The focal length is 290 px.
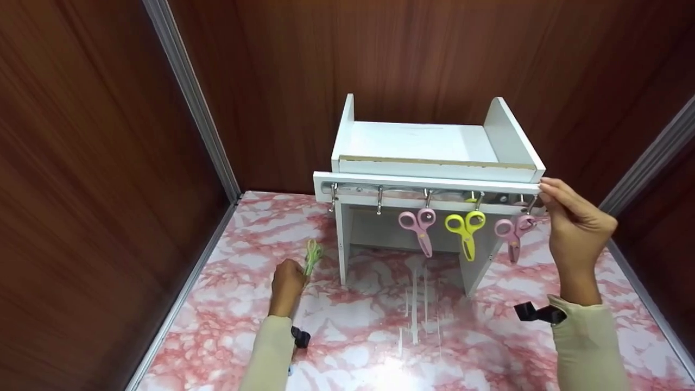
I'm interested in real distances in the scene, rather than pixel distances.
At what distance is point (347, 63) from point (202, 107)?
16.62 inches

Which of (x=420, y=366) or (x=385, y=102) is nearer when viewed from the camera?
(x=420, y=366)

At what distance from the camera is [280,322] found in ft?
1.806

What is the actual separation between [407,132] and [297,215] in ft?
1.472

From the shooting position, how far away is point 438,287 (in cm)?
72.2

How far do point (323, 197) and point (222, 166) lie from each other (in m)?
0.570

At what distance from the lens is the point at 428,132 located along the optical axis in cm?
64.3

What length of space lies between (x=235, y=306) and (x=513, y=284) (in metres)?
0.696

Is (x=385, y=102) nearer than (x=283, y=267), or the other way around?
(x=283, y=267)

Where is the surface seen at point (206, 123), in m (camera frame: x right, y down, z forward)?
(-0.387, -0.212, 0.819)

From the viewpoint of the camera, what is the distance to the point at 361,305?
2.277 ft

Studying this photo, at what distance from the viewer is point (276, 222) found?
2.933 ft

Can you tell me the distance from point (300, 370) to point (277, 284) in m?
0.182

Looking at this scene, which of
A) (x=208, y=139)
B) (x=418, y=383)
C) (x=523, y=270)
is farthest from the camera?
(x=208, y=139)

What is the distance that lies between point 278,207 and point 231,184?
0.191m

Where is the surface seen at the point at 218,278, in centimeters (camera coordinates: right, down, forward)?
(-32.8, 21.4, 75.9)

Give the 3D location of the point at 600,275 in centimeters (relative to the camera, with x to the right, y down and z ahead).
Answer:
(65.8, 19.8, 72.8)

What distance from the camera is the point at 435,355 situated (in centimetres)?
60.9

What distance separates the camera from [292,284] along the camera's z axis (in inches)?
24.57

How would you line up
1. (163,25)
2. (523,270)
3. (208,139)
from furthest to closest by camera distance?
(208,139)
(523,270)
(163,25)

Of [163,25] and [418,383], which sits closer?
[418,383]

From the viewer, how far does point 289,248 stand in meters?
0.822

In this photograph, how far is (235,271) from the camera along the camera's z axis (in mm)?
772
